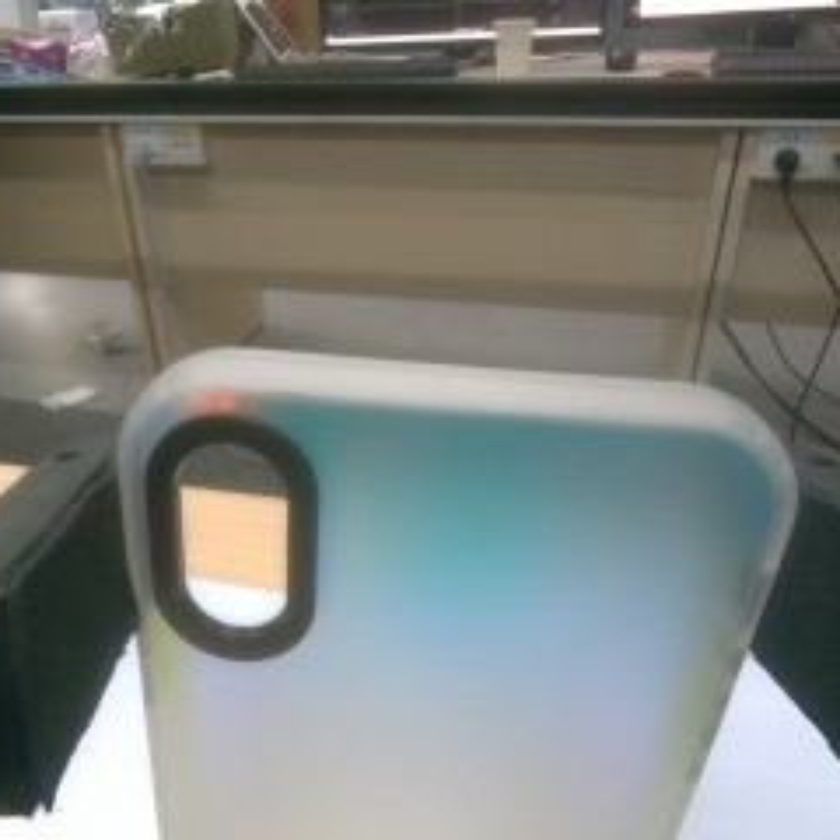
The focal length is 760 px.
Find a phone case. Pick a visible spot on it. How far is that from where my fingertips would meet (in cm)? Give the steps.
Where the fingertips would meet: pixel (421, 465), depth: about 11.2 cm
Phone case: pixel (460, 614), depth: about 8.2 cm
Ahead = object depth - fingertip depth = 8.2 - 11.2 = -3.0 cm
Right of the fingertips: about 0.2 cm
Down from the fingertips: about 1.4 cm
Total distance = sqrt(ahead^2 + right^2 + down^2) = sqrt((-3.0)^2 + 0.2^2 + 1.4^2) = 3.3 cm
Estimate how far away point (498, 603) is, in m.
0.081
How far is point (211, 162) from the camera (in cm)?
153.6
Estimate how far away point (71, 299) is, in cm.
255.4
